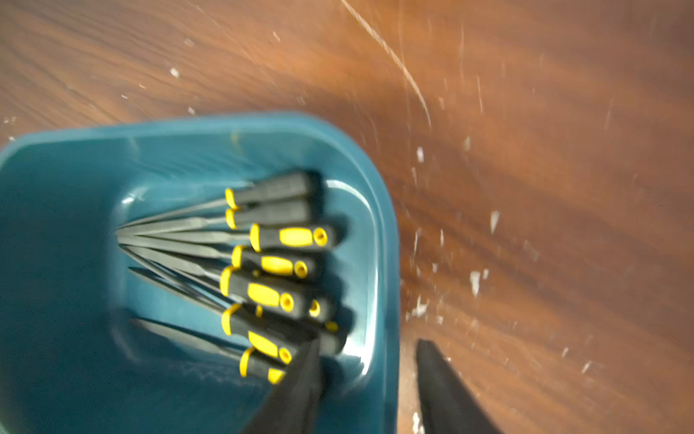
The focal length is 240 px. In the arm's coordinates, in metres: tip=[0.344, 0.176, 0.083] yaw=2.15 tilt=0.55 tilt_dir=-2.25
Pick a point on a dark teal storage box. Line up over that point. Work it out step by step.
Dark teal storage box: pixel (90, 377)
Where the gripper would land: (381, 311)
Error right in the picture: about -0.196 m
Error up in the picture: about -0.046 m
Picture right, in the arm's axes = (cos(yaw), sin(yaw)) = (cos(2.15), sin(2.15)) = (-0.547, 0.837)
Picture up, in the arm's axes = (-sin(yaw), cos(yaw)) = (-0.837, -0.547)
Move = error right * picture right + error up * picture up = -0.196 * (-0.547, 0.837) + (-0.046) * (-0.837, -0.547) = (0.146, -0.139) m
New position = tip + move = (0.344, 0.176) + (0.146, -0.139) = (0.490, 0.037) m
Length of the move = sqrt(0.146^2 + (-0.139)^2) = 0.202 m
Lined up before the move (within 0.02 m)? 0.202 >= 0.02, so no
